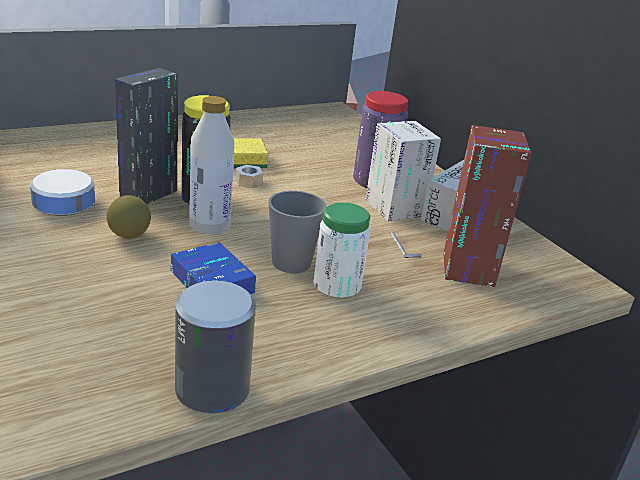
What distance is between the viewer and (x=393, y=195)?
1.051 metres

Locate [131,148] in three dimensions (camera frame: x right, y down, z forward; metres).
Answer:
(-0.259, -0.126, 0.984)

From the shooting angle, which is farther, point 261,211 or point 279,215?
point 261,211

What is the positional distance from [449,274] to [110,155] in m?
0.593

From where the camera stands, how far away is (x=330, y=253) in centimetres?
84.8

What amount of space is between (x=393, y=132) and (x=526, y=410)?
64.4 centimetres

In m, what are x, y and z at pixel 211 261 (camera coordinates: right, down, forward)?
(-0.133, 0.026, 0.875)

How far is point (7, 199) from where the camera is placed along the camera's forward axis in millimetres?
1009

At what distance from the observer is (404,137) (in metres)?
1.024

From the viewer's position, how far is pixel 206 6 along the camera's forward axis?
2117 mm

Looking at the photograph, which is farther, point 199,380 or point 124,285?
point 124,285

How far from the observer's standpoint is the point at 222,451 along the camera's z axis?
1.777 metres

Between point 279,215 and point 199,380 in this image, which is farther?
point 279,215

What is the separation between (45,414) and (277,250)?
0.349 meters

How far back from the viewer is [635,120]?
1051 mm

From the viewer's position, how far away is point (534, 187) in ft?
4.091

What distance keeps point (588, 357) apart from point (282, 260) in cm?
60.3
